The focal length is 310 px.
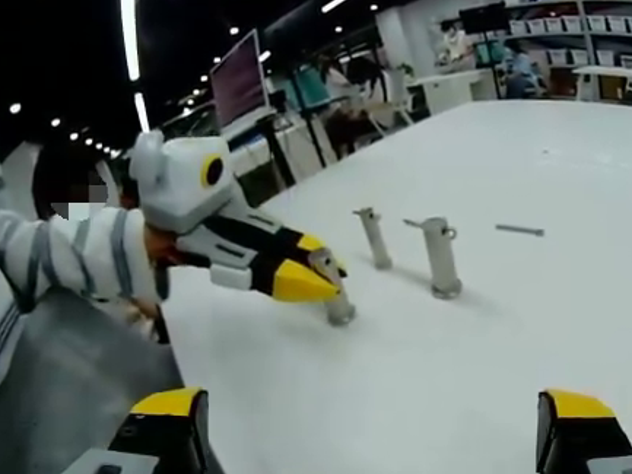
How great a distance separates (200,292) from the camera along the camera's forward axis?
0.42 meters

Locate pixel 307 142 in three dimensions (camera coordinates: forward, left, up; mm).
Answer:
(2188, 76, 689)

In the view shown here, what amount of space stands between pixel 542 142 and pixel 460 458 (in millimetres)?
558

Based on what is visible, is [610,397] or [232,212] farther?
[232,212]

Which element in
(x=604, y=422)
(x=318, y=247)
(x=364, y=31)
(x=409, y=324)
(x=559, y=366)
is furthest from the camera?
(x=364, y=31)

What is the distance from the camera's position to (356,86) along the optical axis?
2310 millimetres

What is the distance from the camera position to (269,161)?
7.249ft

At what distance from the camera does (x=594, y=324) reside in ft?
0.46

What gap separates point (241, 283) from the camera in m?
0.23

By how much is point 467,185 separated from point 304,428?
14.41 inches

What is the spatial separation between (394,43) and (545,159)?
6083 millimetres

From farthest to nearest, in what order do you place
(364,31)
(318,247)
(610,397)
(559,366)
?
(364,31), (318,247), (559,366), (610,397)

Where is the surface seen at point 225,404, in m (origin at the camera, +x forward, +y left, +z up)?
(0.221, 0.079, -0.135)

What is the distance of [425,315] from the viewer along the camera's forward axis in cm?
22.4

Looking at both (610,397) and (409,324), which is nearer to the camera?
(610,397)

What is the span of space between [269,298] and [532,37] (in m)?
5.52

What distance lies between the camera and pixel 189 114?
15.932ft

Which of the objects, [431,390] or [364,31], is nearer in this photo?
[431,390]

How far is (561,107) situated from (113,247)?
1.04 m

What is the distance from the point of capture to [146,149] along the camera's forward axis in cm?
20.1

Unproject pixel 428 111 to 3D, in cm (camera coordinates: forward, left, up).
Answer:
(332.1, -128.6, 152.7)

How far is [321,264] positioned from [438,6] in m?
6.14

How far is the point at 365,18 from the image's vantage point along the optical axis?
497.0 centimetres
